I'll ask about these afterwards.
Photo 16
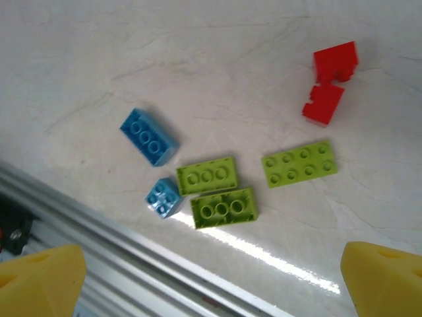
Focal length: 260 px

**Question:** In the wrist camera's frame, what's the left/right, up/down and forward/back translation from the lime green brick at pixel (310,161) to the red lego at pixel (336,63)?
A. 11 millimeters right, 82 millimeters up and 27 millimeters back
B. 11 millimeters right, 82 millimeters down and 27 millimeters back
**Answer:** A

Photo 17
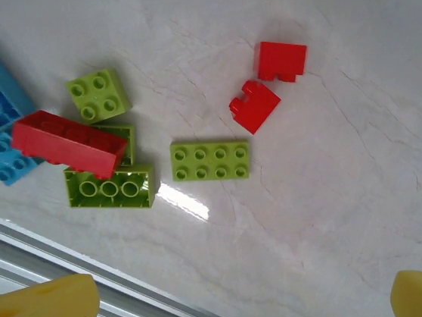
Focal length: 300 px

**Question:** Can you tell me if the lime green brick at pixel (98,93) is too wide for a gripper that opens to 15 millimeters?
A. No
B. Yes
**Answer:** B

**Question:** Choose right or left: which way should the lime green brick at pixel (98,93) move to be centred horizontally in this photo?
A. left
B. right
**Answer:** B

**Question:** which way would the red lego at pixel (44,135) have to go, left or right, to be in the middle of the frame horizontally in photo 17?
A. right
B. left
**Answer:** A

